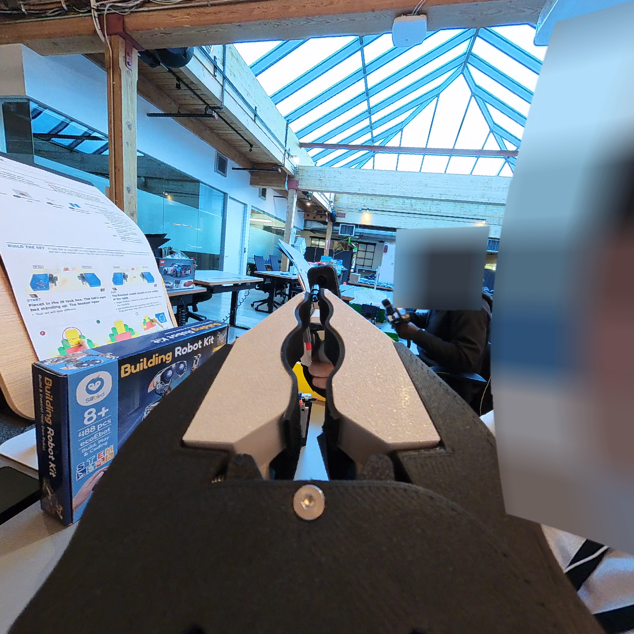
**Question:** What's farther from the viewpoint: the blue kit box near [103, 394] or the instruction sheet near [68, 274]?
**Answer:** the instruction sheet

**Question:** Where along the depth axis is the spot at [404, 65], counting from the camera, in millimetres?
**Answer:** about 4938 millimetres

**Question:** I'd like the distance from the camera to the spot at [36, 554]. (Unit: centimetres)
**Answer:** about 32.5 centimetres

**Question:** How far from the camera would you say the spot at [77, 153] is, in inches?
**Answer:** about 137.2 inches

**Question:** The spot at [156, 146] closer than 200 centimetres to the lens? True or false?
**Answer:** false

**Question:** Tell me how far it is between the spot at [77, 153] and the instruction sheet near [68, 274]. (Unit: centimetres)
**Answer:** about 459.1 centimetres

